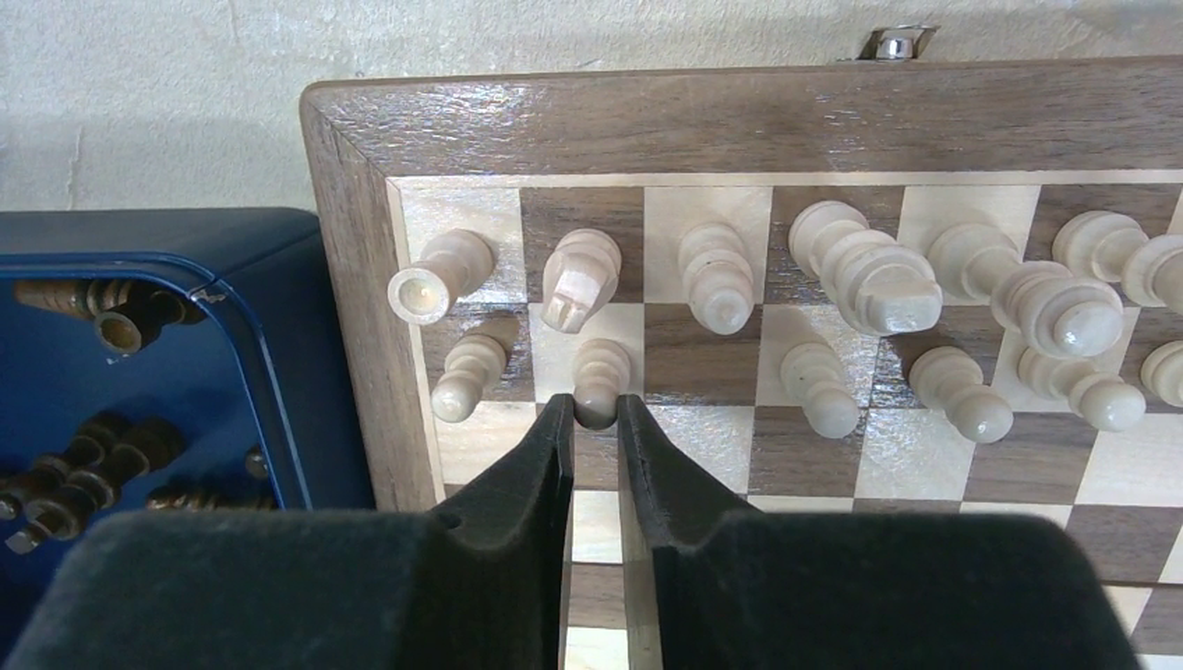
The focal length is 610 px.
The span of the pale pawn at x=946, y=377 along its longest direction is 28 millimetres.
